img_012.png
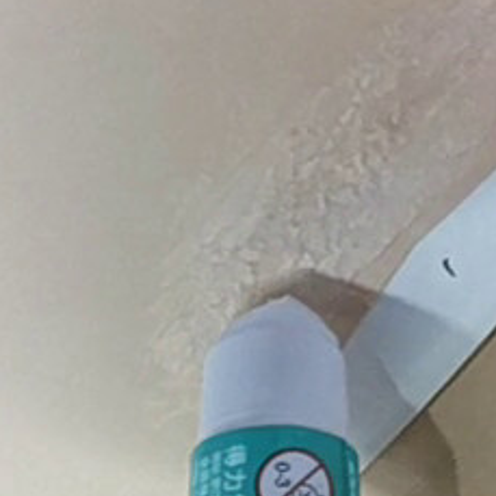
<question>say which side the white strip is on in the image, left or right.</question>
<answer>right</answer>
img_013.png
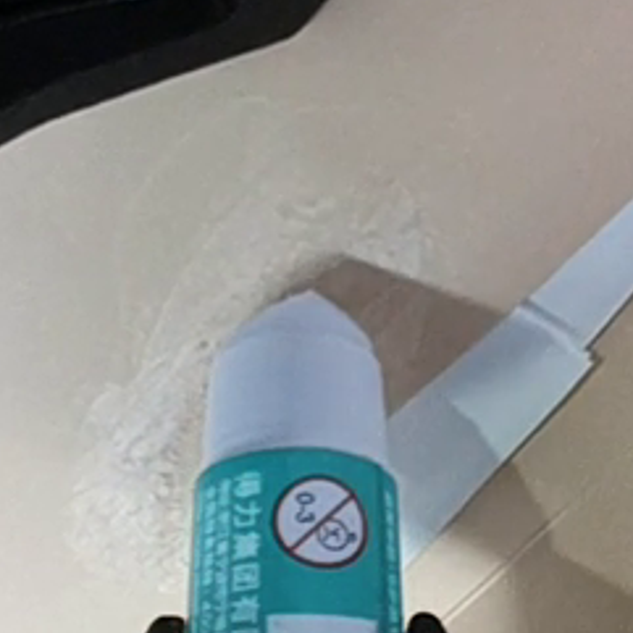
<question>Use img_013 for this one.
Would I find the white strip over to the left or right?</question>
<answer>right</answer>
